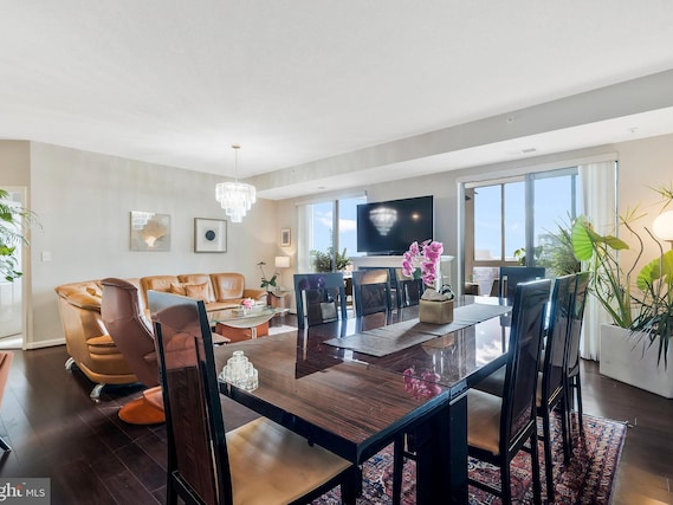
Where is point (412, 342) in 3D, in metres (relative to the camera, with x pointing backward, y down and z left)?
(-1.70, 0.44, -0.37)

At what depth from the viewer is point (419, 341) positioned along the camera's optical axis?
5.62 ft

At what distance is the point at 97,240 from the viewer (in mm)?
5179

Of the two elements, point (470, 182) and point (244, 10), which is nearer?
point (244, 10)

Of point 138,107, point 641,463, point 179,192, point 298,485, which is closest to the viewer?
point 298,485

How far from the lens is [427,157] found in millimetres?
4266

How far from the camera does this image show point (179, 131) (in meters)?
4.19

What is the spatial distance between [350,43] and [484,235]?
3649 mm

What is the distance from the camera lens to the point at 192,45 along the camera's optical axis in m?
2.46

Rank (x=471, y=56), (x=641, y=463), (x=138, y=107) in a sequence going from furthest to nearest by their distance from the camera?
(x=138, y=107)
(x=471, y=56)
(x=641, y=463)

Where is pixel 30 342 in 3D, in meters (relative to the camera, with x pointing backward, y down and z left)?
(-4.60, 1.15, 3.89)

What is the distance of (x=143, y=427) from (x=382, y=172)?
157 inches

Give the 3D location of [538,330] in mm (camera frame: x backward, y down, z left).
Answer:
(-1512, 341, -885)

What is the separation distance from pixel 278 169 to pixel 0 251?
4195 millimetres

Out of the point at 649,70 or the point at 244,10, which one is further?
the point at 649,70

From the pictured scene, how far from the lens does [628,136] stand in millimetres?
3383

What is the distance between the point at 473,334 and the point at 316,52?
2.17 meters

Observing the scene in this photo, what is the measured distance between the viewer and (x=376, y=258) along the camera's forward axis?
18.9 feet

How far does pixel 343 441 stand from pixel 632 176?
13.7ft

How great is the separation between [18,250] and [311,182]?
159 inches

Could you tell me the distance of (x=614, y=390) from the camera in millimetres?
2906

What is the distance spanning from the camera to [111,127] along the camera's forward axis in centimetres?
405

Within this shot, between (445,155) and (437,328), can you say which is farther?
(445,155)
